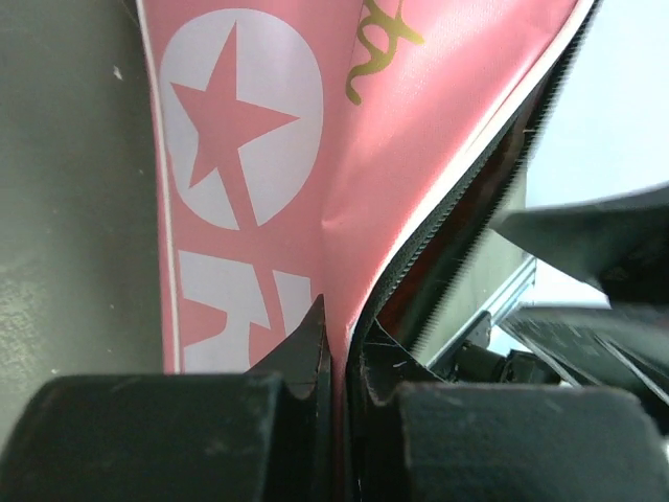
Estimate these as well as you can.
Camera-to-surface at 362,221 range in cm? Just the number.
9.8
Estimate the distance between the camera and the surface at 632,229. [cm] Just the number.
20.1
Who's closer to the camera, the surface at 414,227 or the surface at 22,142?
surface at 414,227
Is the surface at 140,195 more than 9.4 centimetres from where the picture was taken? Yes or no?
yes
